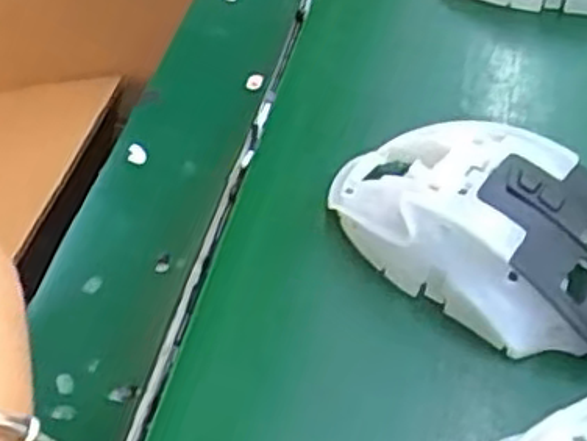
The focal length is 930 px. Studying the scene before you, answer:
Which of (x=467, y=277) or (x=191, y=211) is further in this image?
(x=191, y=211)

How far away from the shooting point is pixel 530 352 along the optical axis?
29.8 cm

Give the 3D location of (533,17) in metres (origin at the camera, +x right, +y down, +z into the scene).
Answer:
(0.111, -0.094, 0.427)

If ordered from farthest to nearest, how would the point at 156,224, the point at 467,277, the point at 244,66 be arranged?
the point at 244,66
the point at 156,224
the point at 467,277

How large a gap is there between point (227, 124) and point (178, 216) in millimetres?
52

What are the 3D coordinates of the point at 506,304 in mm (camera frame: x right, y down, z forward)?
(68, 27, 295)

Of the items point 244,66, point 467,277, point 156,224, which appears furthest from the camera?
point 244,66

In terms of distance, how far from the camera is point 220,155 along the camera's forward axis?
36.0cm

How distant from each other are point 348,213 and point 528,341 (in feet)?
0.25

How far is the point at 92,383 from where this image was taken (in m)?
0.29

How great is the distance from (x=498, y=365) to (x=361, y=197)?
0.243 ft

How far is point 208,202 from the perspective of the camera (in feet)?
1.13

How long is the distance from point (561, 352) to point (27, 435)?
0.16m

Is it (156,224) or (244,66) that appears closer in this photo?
(156,224)

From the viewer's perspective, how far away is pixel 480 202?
30.1 centimetres

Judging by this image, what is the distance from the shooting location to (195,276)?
321 mm

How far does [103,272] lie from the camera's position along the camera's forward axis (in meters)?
0.32

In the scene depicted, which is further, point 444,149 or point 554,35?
point 554,35

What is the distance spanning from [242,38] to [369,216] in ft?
0.44

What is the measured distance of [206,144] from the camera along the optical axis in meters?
0.36

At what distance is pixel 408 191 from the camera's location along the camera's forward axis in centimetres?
31.3

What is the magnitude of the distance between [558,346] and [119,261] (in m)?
0.15

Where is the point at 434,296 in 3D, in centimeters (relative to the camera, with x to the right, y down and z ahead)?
(4.8, 2.5, 31.3)
